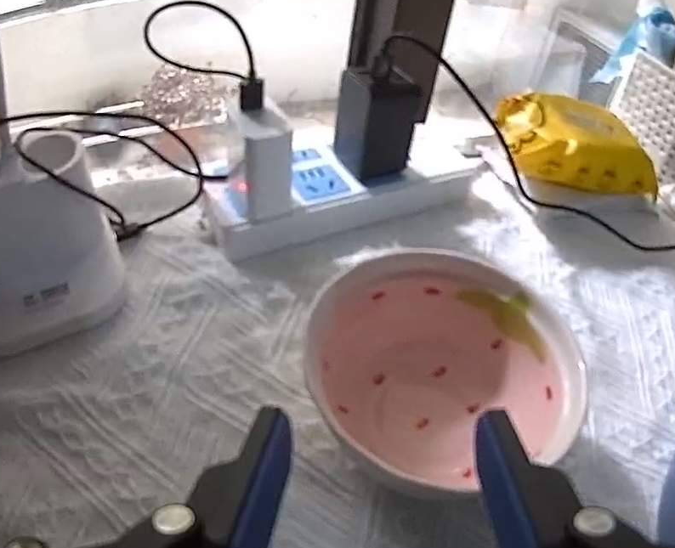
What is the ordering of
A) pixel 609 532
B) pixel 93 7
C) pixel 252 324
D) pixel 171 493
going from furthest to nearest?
pixel 93 7 → pixel 252 324 → pixel 171 493 → pixel 609 532

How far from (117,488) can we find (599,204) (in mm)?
374

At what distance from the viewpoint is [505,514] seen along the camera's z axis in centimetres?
8.6

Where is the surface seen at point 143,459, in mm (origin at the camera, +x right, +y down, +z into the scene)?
(-88, 82, 212)

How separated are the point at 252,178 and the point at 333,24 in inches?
12.13

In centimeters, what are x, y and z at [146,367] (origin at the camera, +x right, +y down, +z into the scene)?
(-9.6, 4.6, 24.7)

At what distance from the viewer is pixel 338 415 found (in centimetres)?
22.4

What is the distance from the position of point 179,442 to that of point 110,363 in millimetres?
59

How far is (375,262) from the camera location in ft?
0.784

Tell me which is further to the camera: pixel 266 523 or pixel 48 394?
pixel 48 394

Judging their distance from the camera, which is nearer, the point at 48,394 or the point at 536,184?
the point at 48,394

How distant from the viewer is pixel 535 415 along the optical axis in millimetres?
215

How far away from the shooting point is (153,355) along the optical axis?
0.252 metres

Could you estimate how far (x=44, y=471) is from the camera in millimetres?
198

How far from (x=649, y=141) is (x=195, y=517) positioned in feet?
1.619

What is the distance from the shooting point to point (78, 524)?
0.605ft

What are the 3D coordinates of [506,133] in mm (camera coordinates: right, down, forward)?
(126, -107, 370)

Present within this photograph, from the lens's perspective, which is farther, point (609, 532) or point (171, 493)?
point (171, 493)

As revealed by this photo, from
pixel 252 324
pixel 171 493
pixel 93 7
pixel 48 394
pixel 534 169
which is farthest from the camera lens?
pixel 93 7

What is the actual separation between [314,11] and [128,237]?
0.319m

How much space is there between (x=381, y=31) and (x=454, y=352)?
327 millimetres

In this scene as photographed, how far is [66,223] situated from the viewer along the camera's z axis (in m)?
0.258

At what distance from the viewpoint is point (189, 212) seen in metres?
0.333
